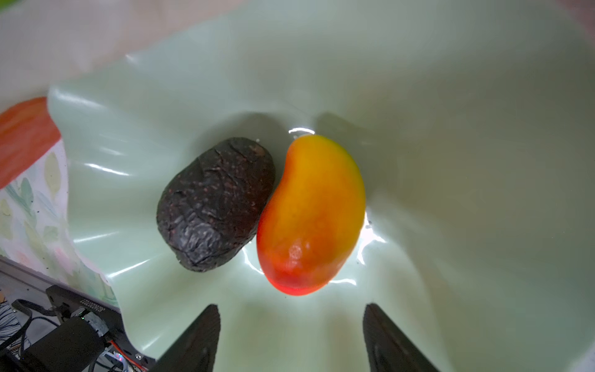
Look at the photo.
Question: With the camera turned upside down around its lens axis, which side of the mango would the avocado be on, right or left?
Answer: Right.

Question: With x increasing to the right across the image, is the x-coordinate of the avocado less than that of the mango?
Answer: Yes.

